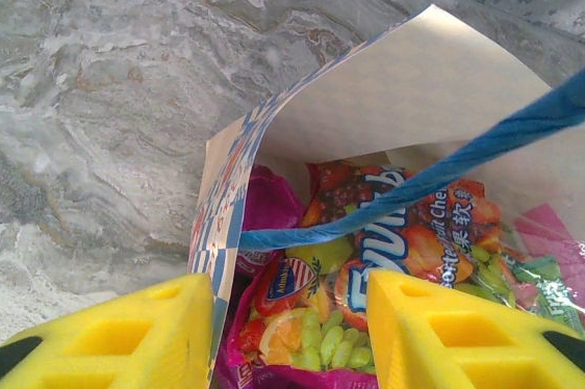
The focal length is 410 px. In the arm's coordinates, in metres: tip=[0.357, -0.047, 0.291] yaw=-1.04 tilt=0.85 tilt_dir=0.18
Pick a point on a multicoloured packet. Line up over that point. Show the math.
Multicoloured packet: pixel (301, 318)
Going straight down, the gripper lands at: (166, 286)
Gap right in the image ~ 0.056 m
Gap up in the image ~ -0.015 m
Image right, in the arm's axes = (cos(yaw), sin(yaw)) = (cos(-1.04), sin(-1.04)) = (0.506, -0.862)
Image up, in the arm's axes = (-sin(yaw), cos(yaw)) = (0.862, 0.506)
Move = gap right * image right + gap up * image up = 0.056 * (0.506, -0.862) + (-0.015) * (0.862, 0.506) = (0.015, -0.056) m
Goal = tip + move = (0.357, -0.047) + (0.015, -0.056) = (0.372, -0.103) m
Length of the move = sqrt(0.015**2 + (-0.056)**2) = 0.058 m
Lined up to begin with (within 0.02 m)? 0.058 >= 0.02, so no
